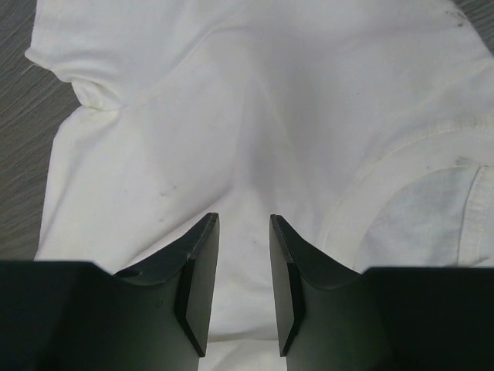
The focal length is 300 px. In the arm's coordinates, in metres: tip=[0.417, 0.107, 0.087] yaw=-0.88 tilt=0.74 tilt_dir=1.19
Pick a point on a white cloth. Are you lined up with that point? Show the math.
White cloth: pixel (332, 115)
Going straight down, the gripper lands at: (282, 190)
Error right in the picture ≈ 0.030 m
Error up in the picture ≈ 0.050 m
Picture right, in the arm's axes = (cos(yaw), sin(yaw)) = (cos(-0.88), sin(-0.88)) = (0.637, -0.771)
Picture up, in the arm's axes = (-sin(yaw), cos(yaw)) = (0.771, 0.637)
Move = error right × picture right + error up × picture up = 0.030 × (0.637, -0.771) + 0.050 × (0.771, 0.637) = (0.058, 0.009) m
Goal = tip + move = (0.417, 0.107) + (0.058, 0.009) = (0.475, 0.116) m
Length of the move = √(0.058² + 0.009²) = 0.059 m
Lined up (within 0.02 m)? 0.059 ≥ 0.02, so no
